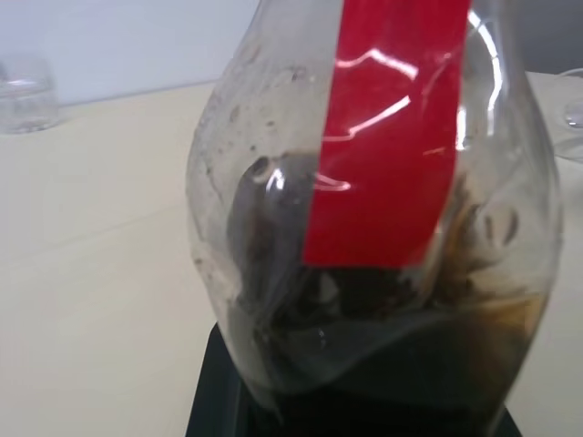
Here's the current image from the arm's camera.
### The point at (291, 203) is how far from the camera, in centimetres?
Looks like 12.8 centimetres.

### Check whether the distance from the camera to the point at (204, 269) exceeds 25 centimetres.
nope

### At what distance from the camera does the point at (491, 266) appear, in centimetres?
That's 12.0 centimetres.

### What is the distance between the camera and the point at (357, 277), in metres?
Looks like 0.109 metres.

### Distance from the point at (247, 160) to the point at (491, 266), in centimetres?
About 9.8 centimetres, straight-line.

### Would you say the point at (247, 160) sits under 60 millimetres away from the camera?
nope

